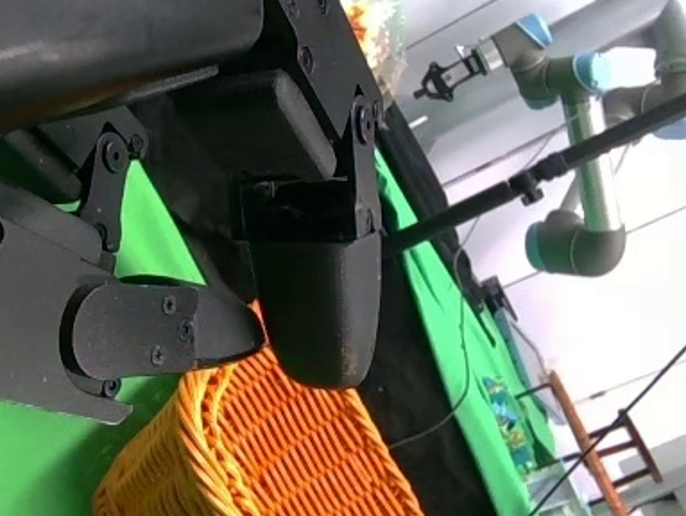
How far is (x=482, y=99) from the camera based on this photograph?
145.3 centimetres

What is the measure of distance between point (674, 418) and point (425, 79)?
1086 mm

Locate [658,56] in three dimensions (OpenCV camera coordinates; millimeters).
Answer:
(637, -411, 1465)

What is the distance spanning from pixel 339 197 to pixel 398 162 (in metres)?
0.925

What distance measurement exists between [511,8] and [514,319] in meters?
0.716

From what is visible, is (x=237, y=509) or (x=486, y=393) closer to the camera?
(x=237, y=509)

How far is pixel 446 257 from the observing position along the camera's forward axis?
3.570ft

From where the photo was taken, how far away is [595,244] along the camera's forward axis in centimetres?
132.9

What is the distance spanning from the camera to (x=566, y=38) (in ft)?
4.700

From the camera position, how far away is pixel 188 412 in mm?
278

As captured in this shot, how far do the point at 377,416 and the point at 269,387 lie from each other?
46.1cm

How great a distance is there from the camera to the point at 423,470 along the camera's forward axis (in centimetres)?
88.8

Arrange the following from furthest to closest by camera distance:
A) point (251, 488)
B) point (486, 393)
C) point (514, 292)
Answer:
point (514, 292) → point (486, 393) → point (251, 488)

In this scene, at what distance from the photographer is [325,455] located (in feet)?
1.447

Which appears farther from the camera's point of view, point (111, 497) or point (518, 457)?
point (518, 457)

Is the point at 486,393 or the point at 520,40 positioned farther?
the point at 520,40

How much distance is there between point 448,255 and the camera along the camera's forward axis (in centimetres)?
111.0

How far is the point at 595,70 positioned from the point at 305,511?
3.377ft

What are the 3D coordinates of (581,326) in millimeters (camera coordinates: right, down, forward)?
(583, 169, 1786)

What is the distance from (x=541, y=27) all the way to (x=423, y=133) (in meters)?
0.325

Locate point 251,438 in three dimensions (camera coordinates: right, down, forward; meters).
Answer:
(-0.057, 0.111, 0.432)

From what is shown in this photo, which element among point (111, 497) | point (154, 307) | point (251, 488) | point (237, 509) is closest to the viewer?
point (154, 307)

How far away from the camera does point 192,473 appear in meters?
0.264
